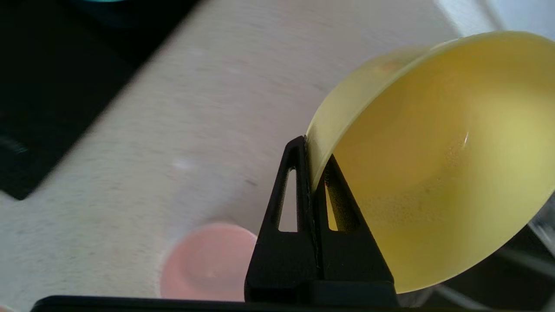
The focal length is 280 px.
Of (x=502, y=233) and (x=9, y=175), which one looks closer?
(x=502, y=233)

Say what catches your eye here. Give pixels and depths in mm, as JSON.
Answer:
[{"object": "yellow bowl", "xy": [433, 164], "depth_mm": 165}]

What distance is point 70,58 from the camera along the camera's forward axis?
273mm

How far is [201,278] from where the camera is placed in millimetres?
346

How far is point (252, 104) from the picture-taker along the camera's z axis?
0.336 meters

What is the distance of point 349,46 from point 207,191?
0.261 meters

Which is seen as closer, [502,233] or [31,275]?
[502,233]

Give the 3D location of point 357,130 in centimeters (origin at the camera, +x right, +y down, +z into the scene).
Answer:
(4.3, -1.6, 15.6)

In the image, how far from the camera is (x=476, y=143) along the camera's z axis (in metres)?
0.154

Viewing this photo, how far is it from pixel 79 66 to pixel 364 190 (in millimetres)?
293

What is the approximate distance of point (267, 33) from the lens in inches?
13.18

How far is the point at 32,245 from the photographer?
11.48 inches

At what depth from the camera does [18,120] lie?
0.267 metres

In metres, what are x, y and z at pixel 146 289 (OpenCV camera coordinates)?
(-0.157, 0.154, 0.330)

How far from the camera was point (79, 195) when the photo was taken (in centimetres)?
29.4

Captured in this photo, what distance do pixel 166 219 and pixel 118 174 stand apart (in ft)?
0.236

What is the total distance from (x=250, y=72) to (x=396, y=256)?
0.257 m

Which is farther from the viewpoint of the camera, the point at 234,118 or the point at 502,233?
the point at 234,118
